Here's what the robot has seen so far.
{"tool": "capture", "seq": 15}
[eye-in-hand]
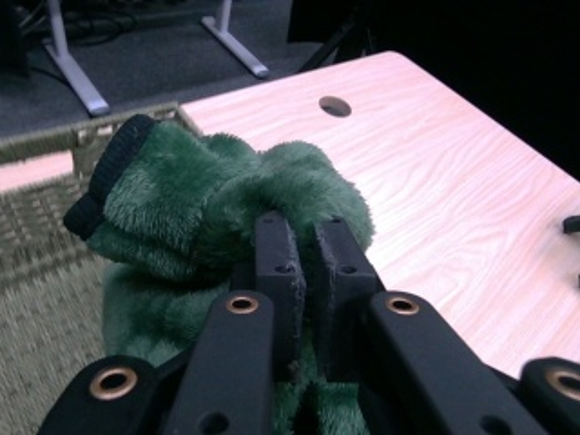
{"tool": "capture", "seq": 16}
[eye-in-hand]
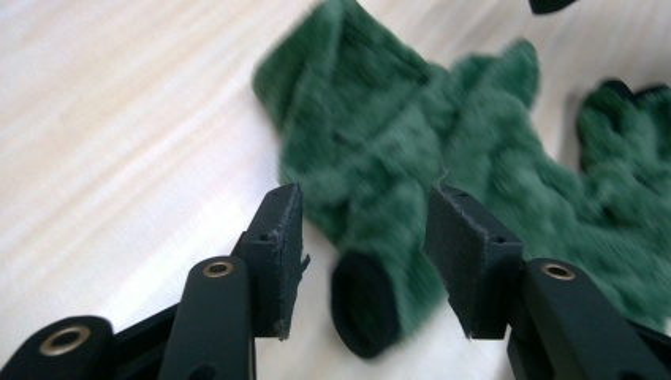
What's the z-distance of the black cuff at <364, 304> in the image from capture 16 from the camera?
about 0.129 m
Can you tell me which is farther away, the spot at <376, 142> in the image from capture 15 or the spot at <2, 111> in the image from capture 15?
the spot at <2, 111> in the image from capture 15
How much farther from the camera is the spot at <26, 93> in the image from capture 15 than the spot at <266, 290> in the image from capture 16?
1.287 m
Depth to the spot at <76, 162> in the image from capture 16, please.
about 0.193 m
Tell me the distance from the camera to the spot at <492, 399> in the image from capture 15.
about 0.052 m
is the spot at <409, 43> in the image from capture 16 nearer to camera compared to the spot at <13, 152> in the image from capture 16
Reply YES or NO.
NO
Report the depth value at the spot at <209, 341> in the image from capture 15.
about 0.061 m
